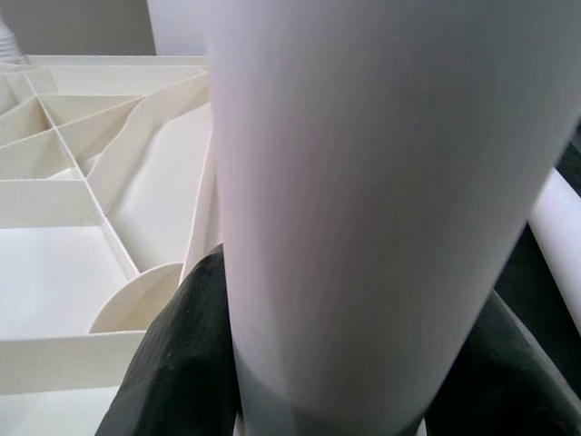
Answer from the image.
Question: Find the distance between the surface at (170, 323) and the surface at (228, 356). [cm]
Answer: 1.1 cm

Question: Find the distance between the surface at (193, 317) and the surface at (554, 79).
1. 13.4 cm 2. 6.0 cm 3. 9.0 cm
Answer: 2

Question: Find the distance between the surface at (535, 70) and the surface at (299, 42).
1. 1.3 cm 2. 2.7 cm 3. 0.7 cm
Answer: 2

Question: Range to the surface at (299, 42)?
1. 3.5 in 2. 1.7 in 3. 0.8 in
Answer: 2

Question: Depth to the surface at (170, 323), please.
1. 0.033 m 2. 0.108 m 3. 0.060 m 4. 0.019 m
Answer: 3

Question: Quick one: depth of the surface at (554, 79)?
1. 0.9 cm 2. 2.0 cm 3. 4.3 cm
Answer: 3

